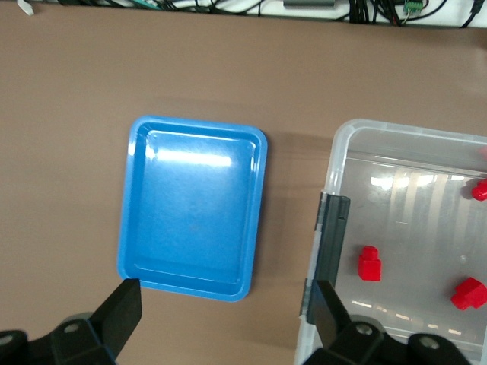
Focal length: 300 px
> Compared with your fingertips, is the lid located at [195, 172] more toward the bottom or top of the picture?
top
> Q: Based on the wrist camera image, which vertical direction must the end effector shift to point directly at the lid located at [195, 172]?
up
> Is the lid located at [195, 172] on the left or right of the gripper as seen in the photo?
left
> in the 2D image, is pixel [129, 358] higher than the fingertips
no
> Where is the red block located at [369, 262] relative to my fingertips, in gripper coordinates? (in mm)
right: 227 mm, then down: 104 mm, then forward: 344 mm
